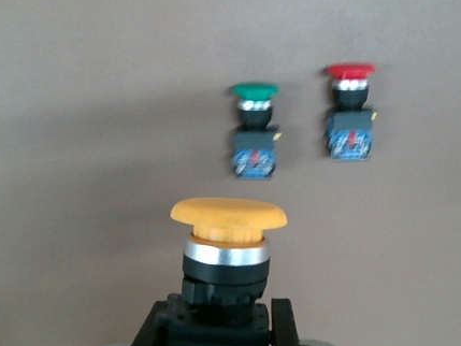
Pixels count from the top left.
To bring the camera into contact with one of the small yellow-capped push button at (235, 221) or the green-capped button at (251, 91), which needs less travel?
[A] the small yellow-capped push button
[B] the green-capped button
[A] the small yellow-capped push button

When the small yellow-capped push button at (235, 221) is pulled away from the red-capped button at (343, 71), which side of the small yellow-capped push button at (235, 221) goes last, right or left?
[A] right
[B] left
[A] right

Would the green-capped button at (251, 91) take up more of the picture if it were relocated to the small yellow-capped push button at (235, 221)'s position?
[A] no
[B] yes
[B] yes

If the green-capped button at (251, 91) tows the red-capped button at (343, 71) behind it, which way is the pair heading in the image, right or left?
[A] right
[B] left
[B] left

